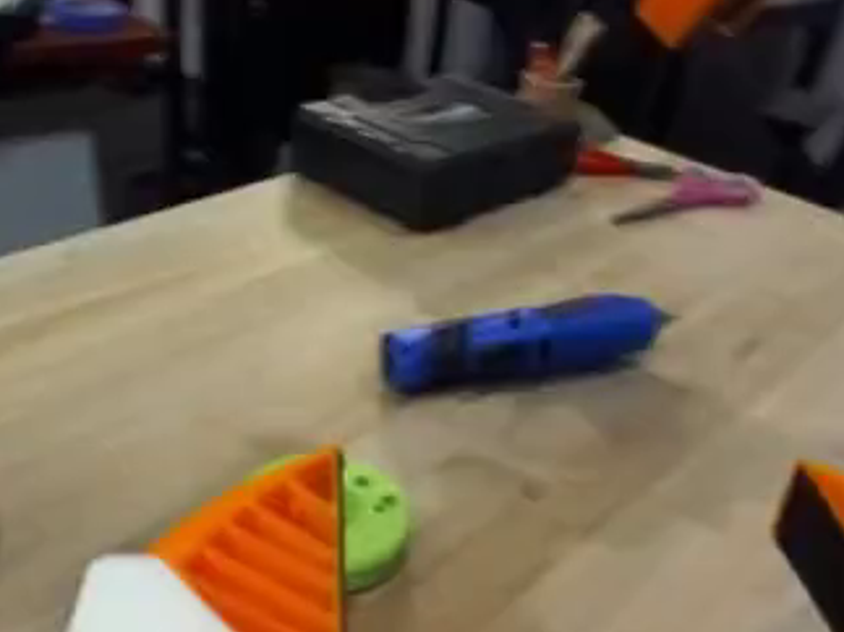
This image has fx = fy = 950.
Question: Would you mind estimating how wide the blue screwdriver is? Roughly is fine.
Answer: 5 centimetres.

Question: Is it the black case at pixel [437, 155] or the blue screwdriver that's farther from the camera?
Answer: The black case.

